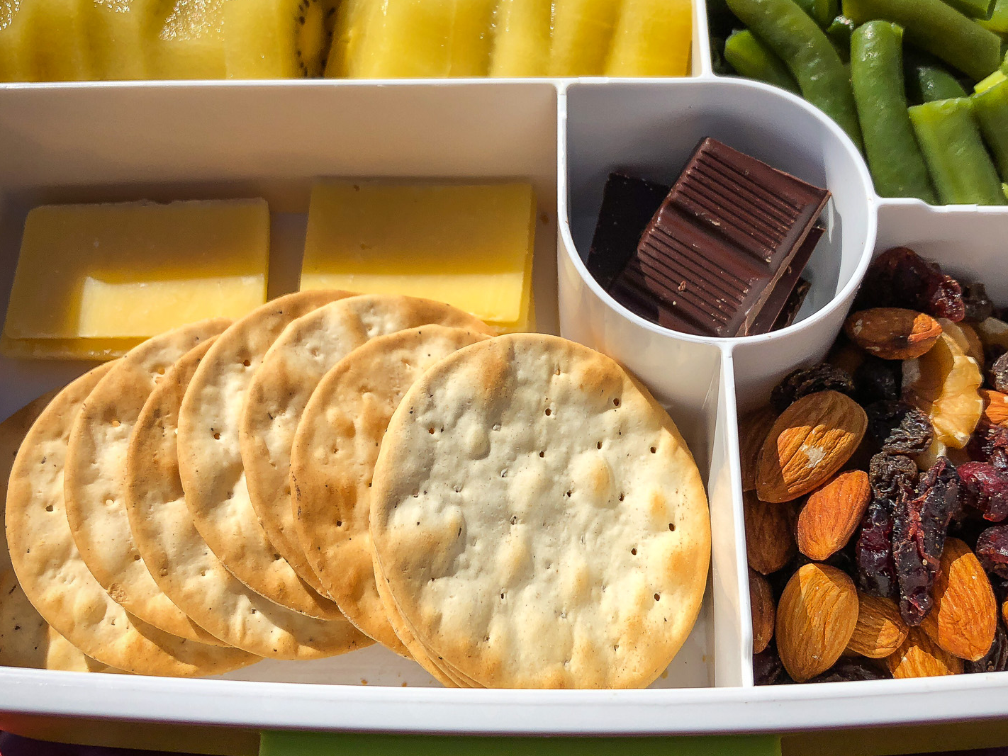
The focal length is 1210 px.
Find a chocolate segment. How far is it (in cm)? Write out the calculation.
Pixel: (720, 245)
Opposite edges: (653, 320), (786, 176)
Apparent size = √((786 − 653)² + (320 − 176)²) = 196 px
Real size ≈ 3.8 cm
Distance = focal length × real size / apparent size = 1210 × 3.8 / 196 = 23.5 cm
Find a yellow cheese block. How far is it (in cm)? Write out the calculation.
Pixel: (132, 271)
Opposite edges: (8, 303), (266, 239)
Apparent size = √((266 − 8)² + (303 − 239)²) = 266 px
Real size ≈ 5.6 cm
Distance = focal length × real size / apparent size = 1210 × 5.6 / 266 = 25.5 cm
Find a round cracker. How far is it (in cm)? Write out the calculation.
Pixel: (541, 518)
Opposite edges: (445, 359), (641, 686)
Apparent size = √((641 − 445)² + (686 − 359)²) = 381 px
Real size ≈ 6.8 cm
Distance = focal length × real size / apparent size = 1210 × 6.8 / 381 = 21.6 cm
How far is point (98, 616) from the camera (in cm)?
22.8
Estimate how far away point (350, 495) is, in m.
0.21
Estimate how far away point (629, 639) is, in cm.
21.4
